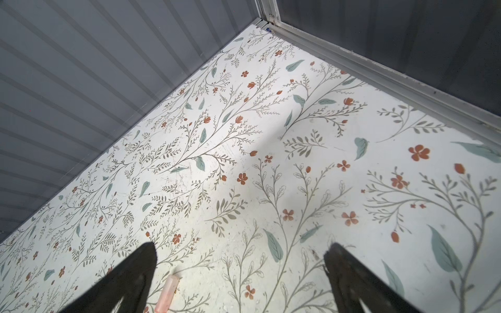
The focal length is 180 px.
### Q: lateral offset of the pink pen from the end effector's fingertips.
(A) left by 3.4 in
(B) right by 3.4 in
(A)

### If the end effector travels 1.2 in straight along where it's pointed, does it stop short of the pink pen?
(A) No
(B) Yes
(B)

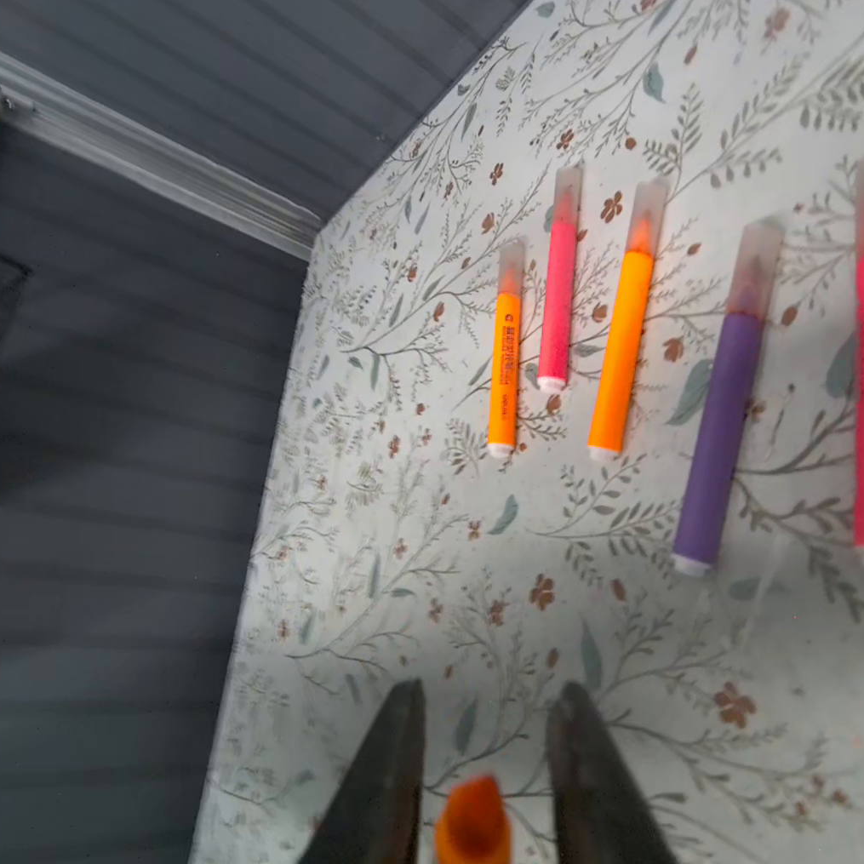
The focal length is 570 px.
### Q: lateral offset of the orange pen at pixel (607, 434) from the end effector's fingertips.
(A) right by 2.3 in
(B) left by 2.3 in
(A)

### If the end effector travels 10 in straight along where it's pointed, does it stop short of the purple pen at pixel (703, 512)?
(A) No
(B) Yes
(A)

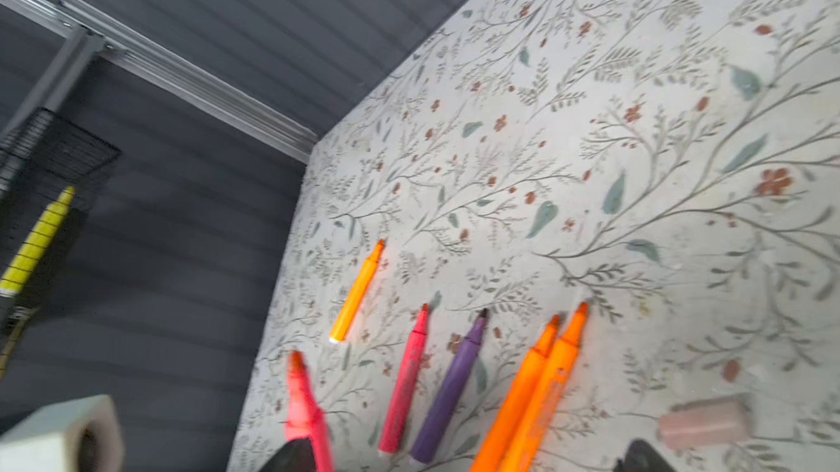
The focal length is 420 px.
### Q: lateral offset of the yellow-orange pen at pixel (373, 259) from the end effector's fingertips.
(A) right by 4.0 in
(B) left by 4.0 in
(B)

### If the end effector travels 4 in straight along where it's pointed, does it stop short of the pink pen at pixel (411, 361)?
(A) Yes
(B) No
(A)

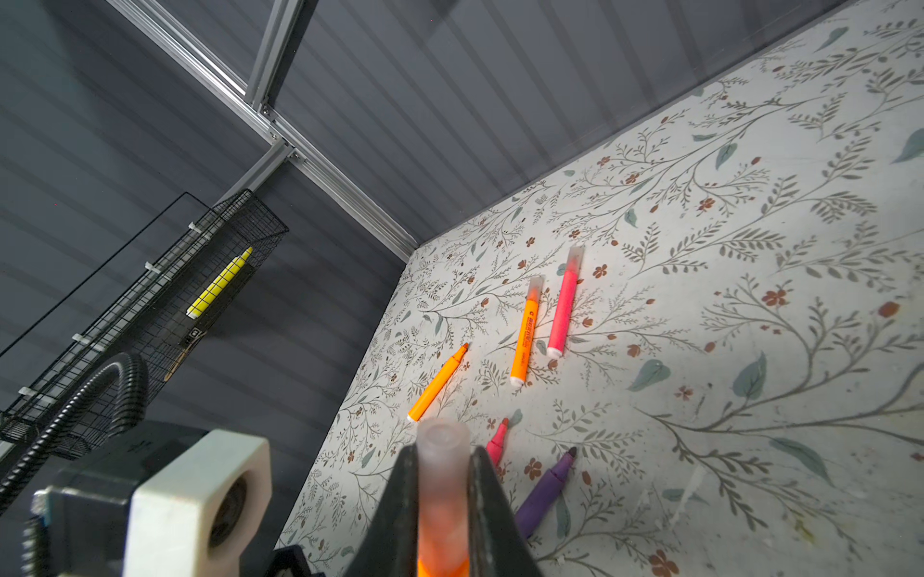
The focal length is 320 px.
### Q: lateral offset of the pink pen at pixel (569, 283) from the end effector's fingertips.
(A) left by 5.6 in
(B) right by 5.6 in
(B)

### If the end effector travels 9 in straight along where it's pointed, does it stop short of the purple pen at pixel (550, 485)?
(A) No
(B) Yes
(A)

